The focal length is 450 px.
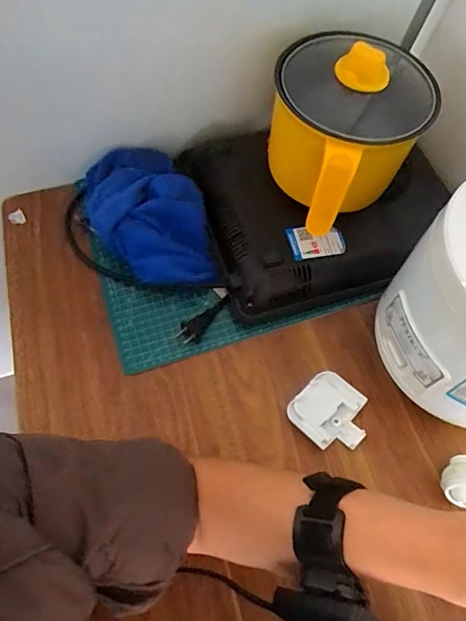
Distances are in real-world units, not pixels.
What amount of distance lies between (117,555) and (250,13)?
17.93 inches

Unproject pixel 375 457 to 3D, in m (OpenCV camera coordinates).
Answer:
(0.149, 0.154, 0.471)

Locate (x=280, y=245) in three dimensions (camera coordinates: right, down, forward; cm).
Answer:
(5.6, -7.7, 53.1)

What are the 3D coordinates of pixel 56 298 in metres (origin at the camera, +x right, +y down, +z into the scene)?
(-0.220, -0.015, 0.564)

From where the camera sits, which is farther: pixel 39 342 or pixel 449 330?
pixel 39 342

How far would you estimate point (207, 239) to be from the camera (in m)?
0.544

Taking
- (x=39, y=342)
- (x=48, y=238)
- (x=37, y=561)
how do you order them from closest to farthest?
1. (x=37, y=561)
2. (x=39, y=342)
3. (x=48, y=238)

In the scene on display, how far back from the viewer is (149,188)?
0.539m

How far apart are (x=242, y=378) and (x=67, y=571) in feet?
0.927

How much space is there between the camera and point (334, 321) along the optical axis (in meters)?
0.551

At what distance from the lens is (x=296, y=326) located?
21.34 inches

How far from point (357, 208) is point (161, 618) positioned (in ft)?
1.537

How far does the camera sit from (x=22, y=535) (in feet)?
0.770

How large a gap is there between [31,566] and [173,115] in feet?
1.677

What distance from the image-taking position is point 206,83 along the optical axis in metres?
0.510

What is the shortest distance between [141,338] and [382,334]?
272 mm

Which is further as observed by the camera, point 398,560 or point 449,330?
point 449,330

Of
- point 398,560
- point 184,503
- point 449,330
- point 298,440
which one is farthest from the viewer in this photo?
point 298,440

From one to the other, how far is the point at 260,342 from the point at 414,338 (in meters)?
0.176

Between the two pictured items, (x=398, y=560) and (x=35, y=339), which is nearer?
(x=398, y=560)

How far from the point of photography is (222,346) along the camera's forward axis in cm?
53.1

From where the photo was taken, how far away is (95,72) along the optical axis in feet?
1.516

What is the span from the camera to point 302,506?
1.031ft
